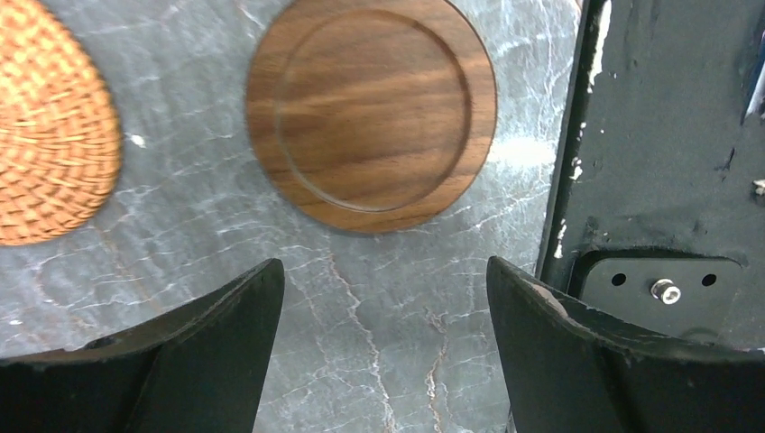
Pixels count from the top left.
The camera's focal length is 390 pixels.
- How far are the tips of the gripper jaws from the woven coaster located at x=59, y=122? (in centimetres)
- The gap is 12.5 cm.
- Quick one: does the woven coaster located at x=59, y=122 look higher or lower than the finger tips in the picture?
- The woven coaster located at x=59, y=122 is higher in the picture.
